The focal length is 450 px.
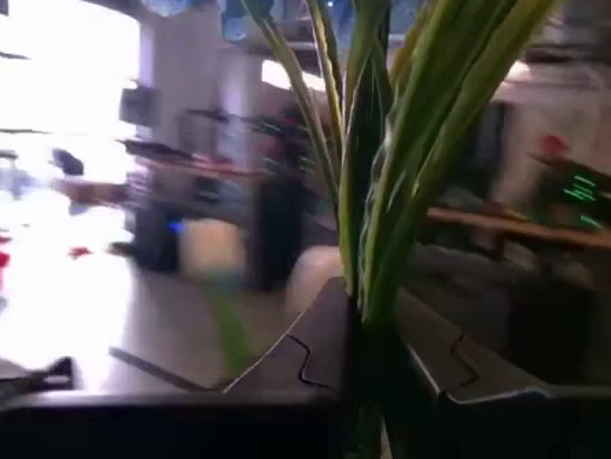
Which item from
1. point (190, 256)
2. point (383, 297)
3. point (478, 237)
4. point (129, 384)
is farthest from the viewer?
point (190, 256)

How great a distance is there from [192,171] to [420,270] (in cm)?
192.9

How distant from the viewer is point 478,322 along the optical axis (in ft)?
7.25

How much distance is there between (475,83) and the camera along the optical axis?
3.28 inches

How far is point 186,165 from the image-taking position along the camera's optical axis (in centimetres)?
370.6

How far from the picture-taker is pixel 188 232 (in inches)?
142.02

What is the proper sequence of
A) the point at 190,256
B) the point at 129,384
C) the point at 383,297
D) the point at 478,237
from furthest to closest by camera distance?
the point at 190,256 > the point at 478,237 > the point at 129,384 > the point at 383,297

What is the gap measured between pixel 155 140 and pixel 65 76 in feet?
3.25

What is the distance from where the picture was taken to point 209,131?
385.4cm

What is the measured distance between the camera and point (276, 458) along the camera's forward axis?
3.5 centimetres

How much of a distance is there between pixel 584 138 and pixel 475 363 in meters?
3.48

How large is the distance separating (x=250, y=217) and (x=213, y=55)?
148.3cm

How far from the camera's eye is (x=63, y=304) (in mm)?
2914

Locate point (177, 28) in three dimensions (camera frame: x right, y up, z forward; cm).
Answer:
(-109.9, 174.2, 388.1)

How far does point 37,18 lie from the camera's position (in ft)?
12.73

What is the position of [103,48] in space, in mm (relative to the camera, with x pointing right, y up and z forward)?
(-1854, 1666, 4158)

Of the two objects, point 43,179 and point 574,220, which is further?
point 43,179

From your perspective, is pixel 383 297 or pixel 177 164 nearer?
pixel 383 297

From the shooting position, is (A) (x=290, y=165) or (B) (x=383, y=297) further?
(A) (x=290, y=165)

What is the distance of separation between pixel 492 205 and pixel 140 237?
2.65 m

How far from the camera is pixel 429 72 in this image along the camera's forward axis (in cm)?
8.4

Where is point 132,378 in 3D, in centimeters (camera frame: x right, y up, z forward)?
(-82.5, -71.3, 217.3)

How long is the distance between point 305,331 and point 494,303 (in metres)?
2.25
